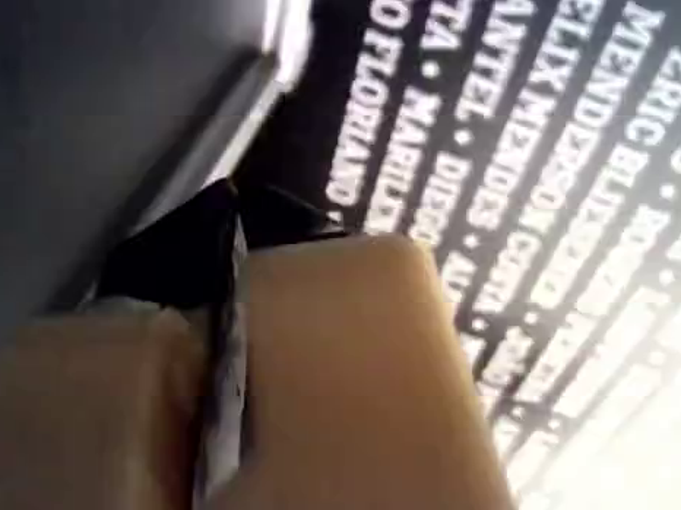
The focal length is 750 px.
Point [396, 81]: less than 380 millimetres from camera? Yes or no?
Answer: No
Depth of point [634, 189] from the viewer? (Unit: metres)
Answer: 0.627 metres
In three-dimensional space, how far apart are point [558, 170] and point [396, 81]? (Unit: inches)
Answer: 6.1 inches
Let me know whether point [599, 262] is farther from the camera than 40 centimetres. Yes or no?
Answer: Yes
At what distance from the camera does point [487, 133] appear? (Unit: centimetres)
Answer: 64.2 centimetres
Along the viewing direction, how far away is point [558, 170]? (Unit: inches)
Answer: 25.2 inches
